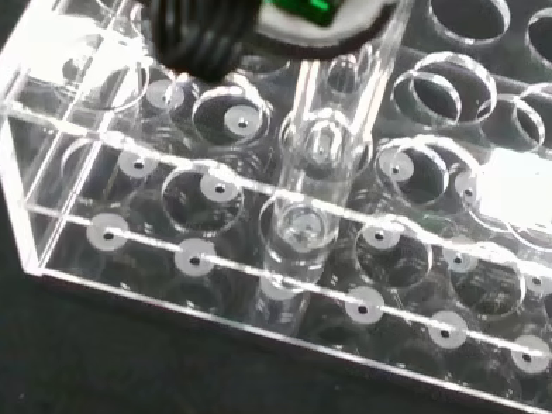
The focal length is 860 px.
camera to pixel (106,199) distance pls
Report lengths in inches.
Approximately 9.2 in
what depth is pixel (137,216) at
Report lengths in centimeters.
Approximately 23.2 cm
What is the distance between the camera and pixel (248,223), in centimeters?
Approximately 23.3 cm
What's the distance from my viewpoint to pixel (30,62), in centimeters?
Approximately 17.9 cm
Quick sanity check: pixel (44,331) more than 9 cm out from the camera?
Yes
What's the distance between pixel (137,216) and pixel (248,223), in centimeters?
Approximately 3.0 cm
